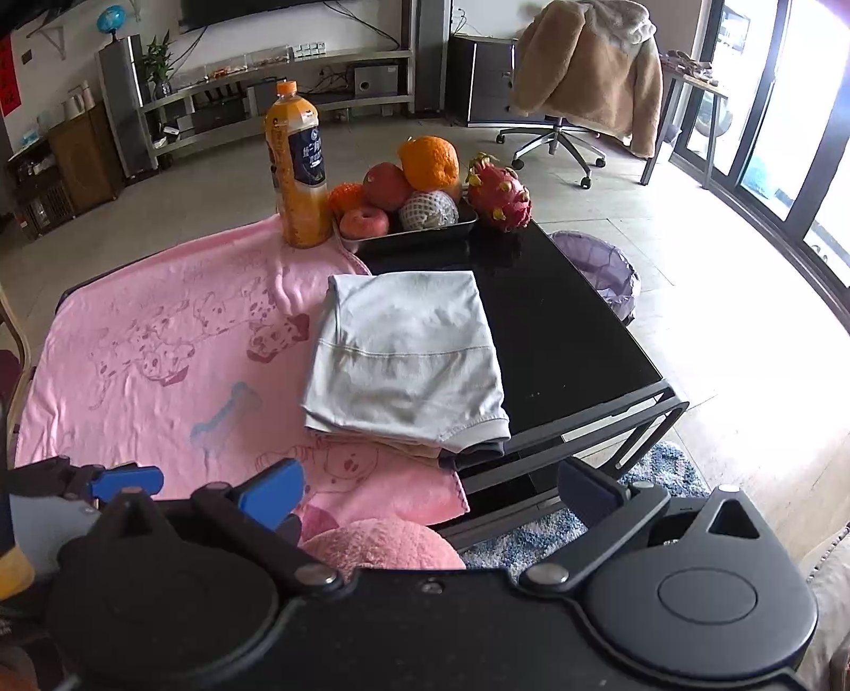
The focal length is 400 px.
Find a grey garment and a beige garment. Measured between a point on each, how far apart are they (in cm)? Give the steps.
Grey garment: pixel (405, 365), depth ≈ 45.6 cm
Beige garment: pixel (588, 68), depth ≈ 110.5 cm
Difference in the image plane ≈ 130.1 cm
Depth difference = 110.5 - 45.6 = 64.9 cm
Distance = √(difference in the image plane² + depth difference²) = √(130.1² + 64.9²) = 145.4 cm
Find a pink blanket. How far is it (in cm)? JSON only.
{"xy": [175, 363], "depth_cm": 47.5}
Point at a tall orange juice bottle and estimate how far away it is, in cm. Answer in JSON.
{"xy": [293, 140], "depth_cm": 48.4}
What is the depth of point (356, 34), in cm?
168.8
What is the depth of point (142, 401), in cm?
43.1
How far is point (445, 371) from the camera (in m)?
0.447
